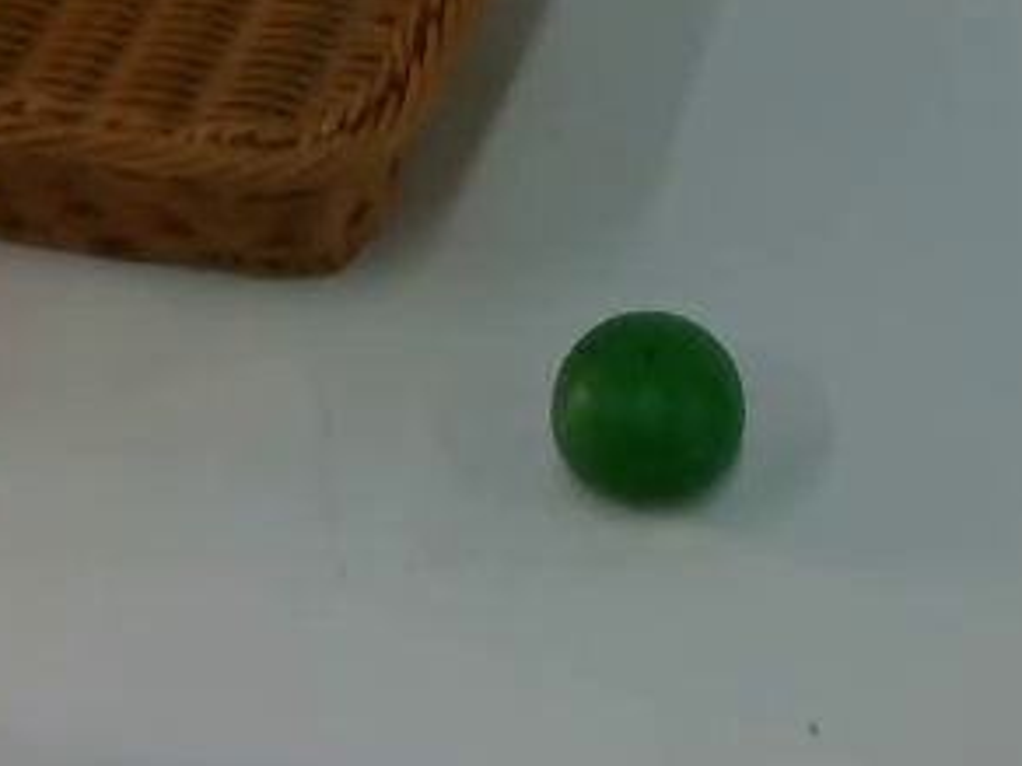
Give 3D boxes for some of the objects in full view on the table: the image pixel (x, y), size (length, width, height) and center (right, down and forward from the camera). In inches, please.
- green ball: [649, 407]; [1.4, 1.4, 1.5]; [1.2, 0.5, 18.4] in

